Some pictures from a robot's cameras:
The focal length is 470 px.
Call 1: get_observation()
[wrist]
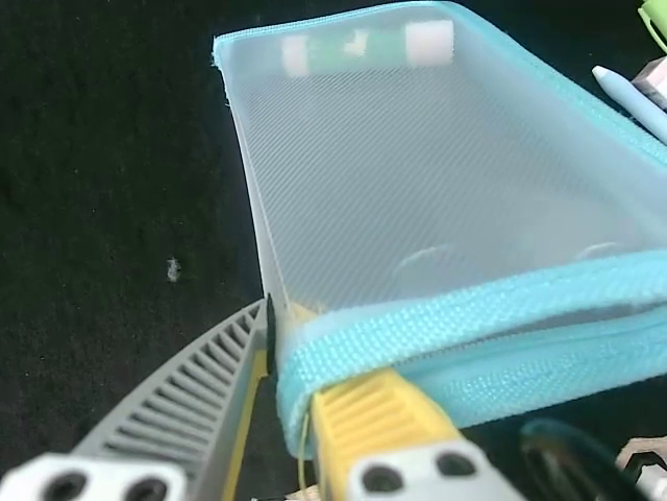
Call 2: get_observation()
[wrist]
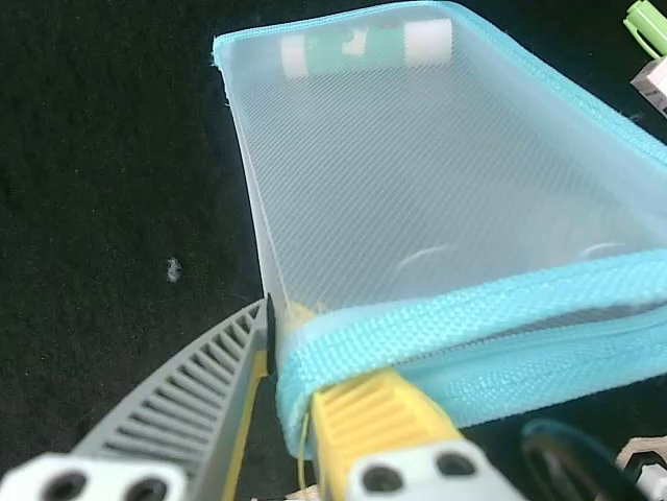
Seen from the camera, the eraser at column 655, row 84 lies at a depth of 262 mm.
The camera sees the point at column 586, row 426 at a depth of 279 mm.
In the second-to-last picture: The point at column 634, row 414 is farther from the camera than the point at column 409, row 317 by 174 mm.
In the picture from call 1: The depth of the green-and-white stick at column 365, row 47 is 237 mm.
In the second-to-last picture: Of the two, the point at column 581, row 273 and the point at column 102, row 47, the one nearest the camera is the point at column 581, row 273.
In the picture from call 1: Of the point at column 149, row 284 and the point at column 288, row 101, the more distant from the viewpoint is the point at column 149, row 284.
